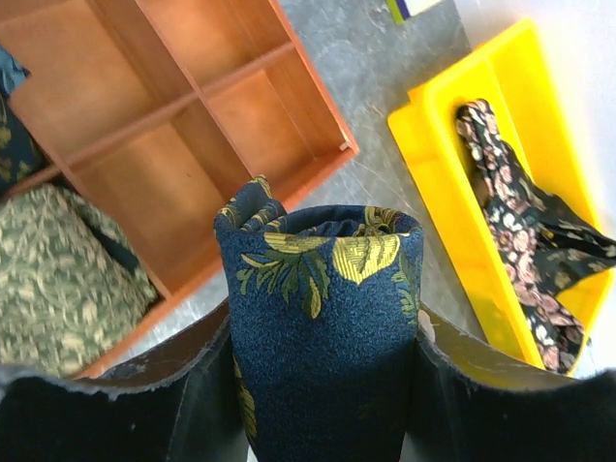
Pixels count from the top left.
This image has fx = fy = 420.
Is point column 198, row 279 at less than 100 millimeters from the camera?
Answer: No.
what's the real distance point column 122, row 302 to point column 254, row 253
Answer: About 12.9 centimeters apart.
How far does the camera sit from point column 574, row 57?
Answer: Around 46.1 centimeters.
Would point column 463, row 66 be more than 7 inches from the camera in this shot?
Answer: Yes.
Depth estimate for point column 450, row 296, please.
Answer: Maybe 44.3 centimeters.
